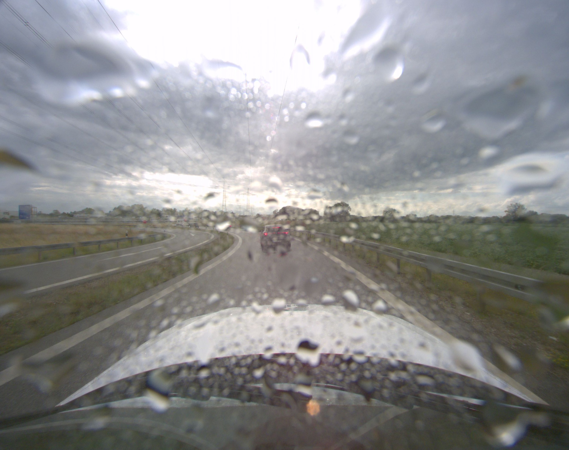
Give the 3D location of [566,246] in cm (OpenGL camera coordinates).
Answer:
(2853, -230, -2188)

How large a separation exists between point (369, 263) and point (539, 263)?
13349 mm

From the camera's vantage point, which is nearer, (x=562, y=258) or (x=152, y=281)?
(x=152, y=281)

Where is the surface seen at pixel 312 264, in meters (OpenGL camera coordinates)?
(0.88, -1.46, -7.76)

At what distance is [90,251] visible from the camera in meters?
15.3

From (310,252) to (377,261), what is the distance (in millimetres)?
3900

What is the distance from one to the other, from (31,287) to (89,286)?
1428mm

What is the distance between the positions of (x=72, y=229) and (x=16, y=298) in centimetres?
4244

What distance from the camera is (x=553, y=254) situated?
14627 millimetres

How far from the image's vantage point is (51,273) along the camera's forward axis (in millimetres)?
7372

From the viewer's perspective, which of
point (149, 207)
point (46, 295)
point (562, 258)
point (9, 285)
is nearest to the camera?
point (46, 295)

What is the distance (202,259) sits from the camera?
33.0ft

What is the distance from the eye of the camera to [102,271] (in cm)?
729

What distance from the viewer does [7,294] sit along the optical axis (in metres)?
4.80

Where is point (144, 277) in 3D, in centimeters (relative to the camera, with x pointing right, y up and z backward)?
(-432, -158, -638)

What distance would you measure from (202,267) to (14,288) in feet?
15.1

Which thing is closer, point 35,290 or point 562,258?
point 35,290

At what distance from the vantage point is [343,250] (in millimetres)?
11018

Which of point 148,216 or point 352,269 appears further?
point 148,216

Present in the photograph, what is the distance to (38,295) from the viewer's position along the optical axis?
4.99m

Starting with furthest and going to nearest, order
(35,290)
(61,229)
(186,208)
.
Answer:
(186,208) > (61,229) > (35,290)

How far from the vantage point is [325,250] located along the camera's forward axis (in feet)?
36.3

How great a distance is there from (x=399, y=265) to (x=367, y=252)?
2604 mm
